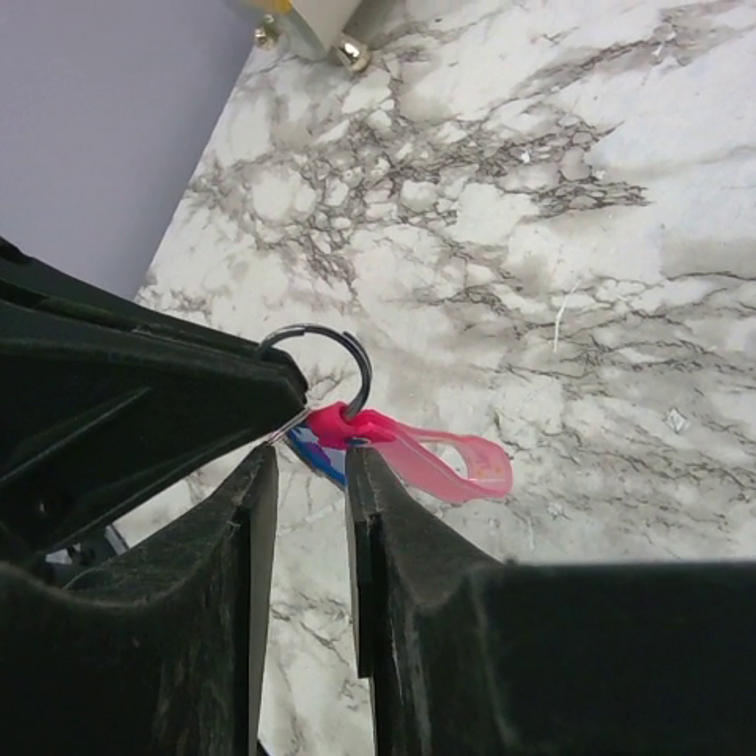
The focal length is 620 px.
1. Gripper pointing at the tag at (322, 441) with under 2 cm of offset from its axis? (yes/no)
yes
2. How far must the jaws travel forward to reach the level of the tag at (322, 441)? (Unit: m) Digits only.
0.010
